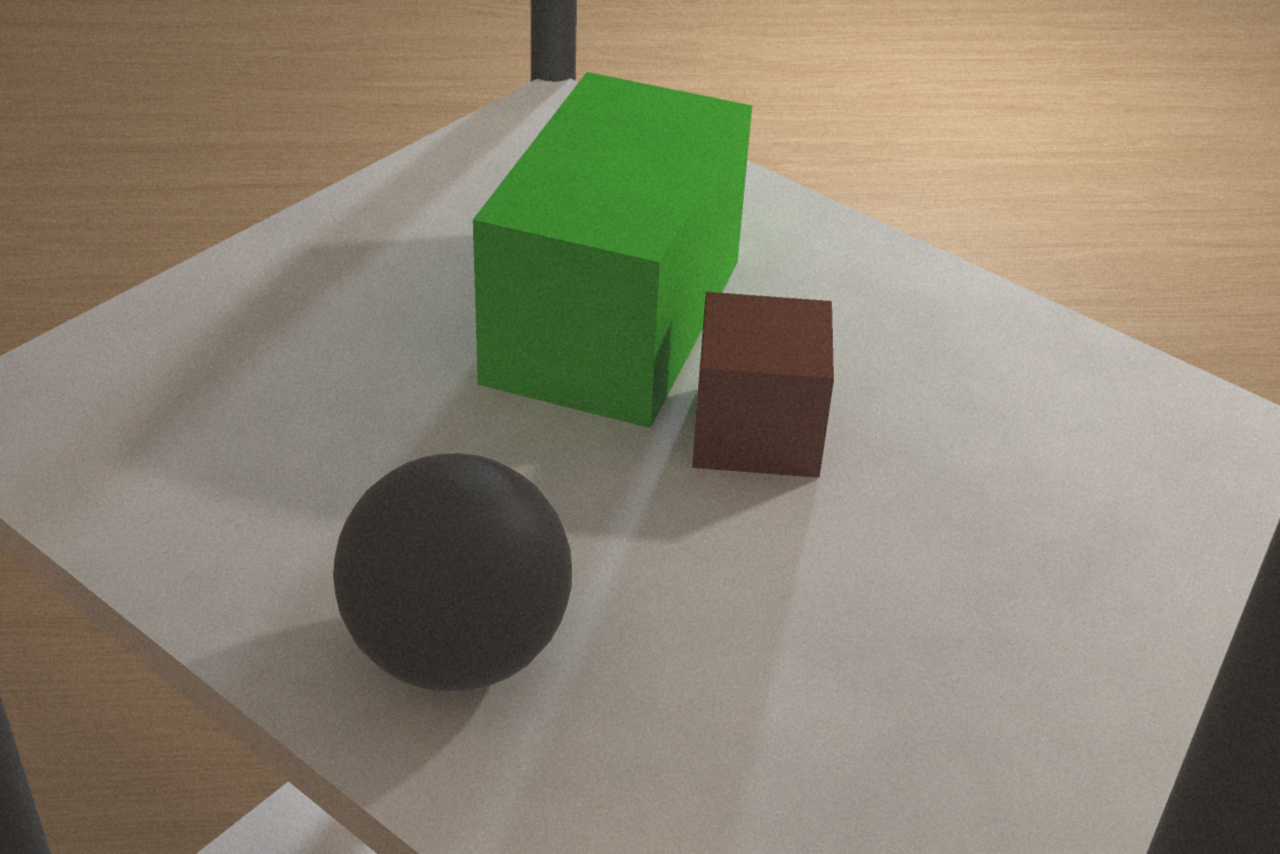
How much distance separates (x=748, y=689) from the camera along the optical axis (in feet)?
1.35

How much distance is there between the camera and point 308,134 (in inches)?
45.81

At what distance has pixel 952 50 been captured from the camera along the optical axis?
4.254 feet

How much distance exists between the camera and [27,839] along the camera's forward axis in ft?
1.95

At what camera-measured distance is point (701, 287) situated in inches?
19.94

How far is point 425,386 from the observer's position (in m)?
0.50

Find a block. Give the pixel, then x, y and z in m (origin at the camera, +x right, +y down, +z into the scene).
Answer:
(764, 384), at (0.034, -0.012, 0.451)

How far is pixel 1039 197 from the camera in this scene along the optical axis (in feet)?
3.74

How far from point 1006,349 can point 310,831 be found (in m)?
0.37

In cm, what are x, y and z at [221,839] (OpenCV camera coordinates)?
(-17.6, 17.4, 70.2)

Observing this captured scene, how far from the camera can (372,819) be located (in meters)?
0.38

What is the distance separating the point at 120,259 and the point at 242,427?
609 mm

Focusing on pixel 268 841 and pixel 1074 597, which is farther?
pixel 268 841

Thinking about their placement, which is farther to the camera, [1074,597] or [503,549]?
[1074,597]

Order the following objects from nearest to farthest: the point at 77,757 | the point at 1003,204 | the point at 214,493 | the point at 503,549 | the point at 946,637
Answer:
the point at 503,549 → the point at 946,637 → the point at 214,493 → the point at 77,757 → the point at 1003,204

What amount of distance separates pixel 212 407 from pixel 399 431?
2.20 inches

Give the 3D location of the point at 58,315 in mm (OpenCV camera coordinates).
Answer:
(-347, -67, 995)

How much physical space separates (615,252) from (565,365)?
4.5cm
